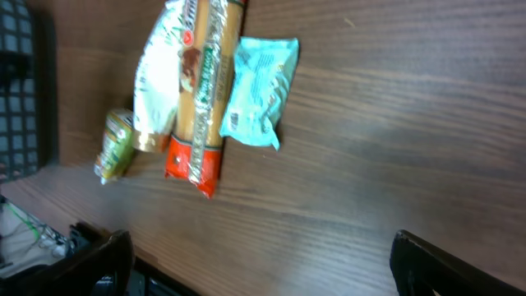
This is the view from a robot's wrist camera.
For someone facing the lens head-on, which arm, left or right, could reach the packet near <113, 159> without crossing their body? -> right
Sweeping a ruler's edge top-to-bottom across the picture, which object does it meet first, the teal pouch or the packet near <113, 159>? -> the teal pouch
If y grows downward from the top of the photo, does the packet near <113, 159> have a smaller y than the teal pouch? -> no
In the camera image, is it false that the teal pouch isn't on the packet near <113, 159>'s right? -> yes
